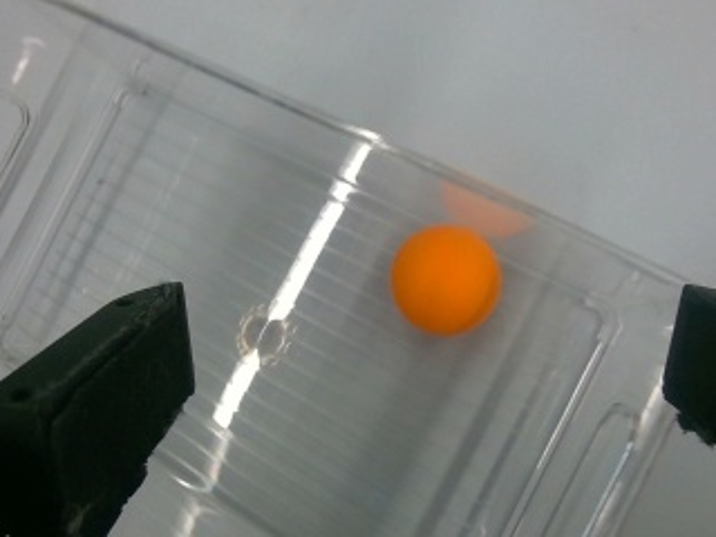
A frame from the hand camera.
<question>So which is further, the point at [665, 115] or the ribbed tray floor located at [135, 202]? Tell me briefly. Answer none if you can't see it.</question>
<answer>The ribbed tray floor located at [135, 202] is further away.</answer>
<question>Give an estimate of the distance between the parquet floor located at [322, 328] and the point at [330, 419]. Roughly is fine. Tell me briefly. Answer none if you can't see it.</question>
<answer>none</answer>
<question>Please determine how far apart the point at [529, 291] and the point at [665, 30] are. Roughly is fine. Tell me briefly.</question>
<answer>Looks like 0.12 m.</answer>
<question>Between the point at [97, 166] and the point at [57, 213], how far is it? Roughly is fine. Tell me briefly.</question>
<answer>Estimated: 0.03 m.</answer>
